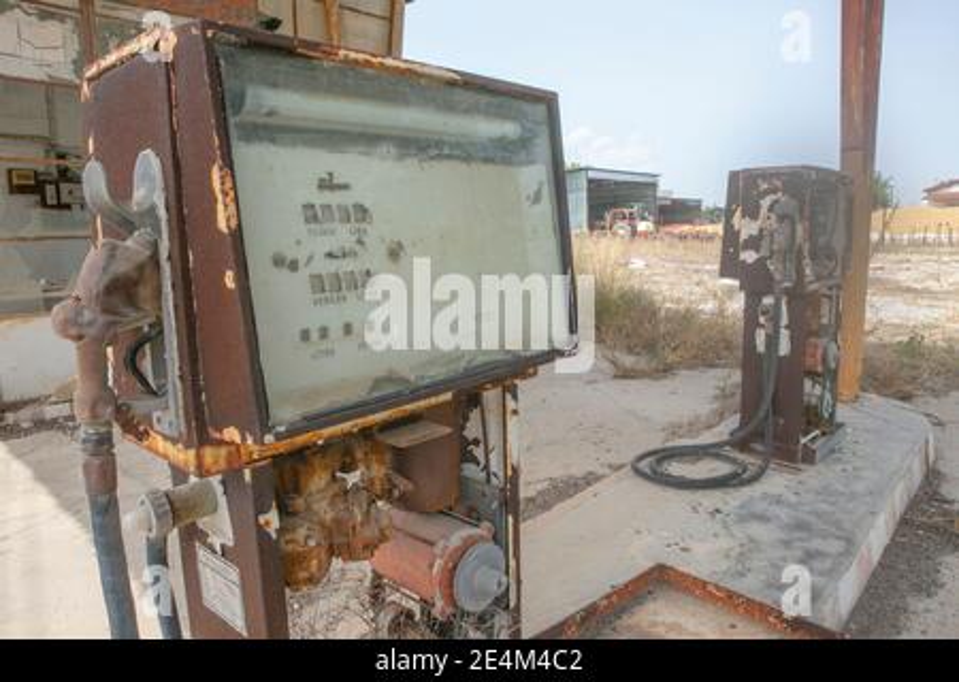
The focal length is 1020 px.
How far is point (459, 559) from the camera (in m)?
1.577
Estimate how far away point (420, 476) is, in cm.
159.4
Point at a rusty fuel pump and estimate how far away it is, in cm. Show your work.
Pixel: (288, 320)
Opposite edges: (280, 39), (382, 631)
Size in pixels = √((382 − 280)² + (631 − 39)²) = 601 px
True size ≈ 78.4 cm
Depth = focal length × true size / size in pixels = 1020 × 78.4 / 601 = 133.1 cm
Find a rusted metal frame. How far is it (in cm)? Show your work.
Pixel: (237, 261)
Opposite edges: (220, 26), (288, 435)
Size in pixels = √((288 − 220)² + (435 − 26)²) = 415 px
True size ≈ 48.0 cm
Depth = focal length × true size / size in pixels = 1020 × 48.0 / 415 = 118.0 cm
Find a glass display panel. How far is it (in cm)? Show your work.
Pixel: (397, 220)
Opposite edges: (226, 45), (499, 365)
Size in pixels = √((499 − 226)² + (365 − 45)²) = 421 px
True size ≈ 56.5 cm
Depth = focal length × true size / size in pixels = 1020 × 56.5 / 421 = 136.9 cm
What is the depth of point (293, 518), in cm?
138.4
